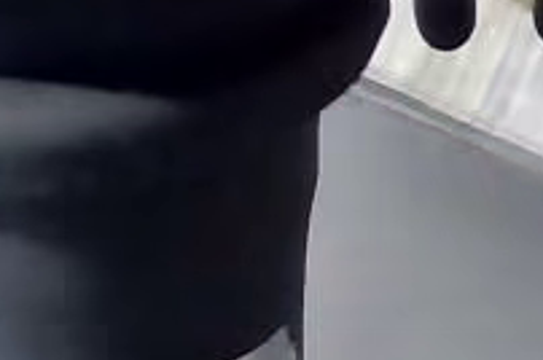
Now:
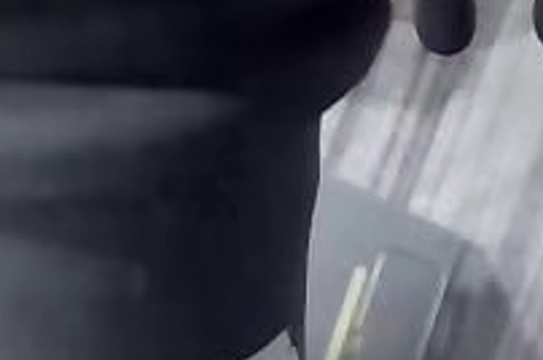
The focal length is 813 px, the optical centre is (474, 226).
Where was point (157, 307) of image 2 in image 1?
on the gripper
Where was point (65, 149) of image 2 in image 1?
on the gripper
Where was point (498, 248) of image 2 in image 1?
out of view
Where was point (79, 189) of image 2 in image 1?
on the gripper
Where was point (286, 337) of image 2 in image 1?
on the gripper
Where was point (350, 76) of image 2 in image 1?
on the gripper
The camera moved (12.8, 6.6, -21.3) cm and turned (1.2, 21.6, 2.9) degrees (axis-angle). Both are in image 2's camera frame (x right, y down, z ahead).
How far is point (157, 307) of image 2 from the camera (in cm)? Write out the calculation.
Match in image 1: it moves with the camera, so can't triangulate
Estimated depth ≈ 5.0 cm
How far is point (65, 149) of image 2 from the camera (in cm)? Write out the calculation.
Match in image 1: it moves with the camera, so can't triangulate
Estimated depth ≈ 4.6 cm
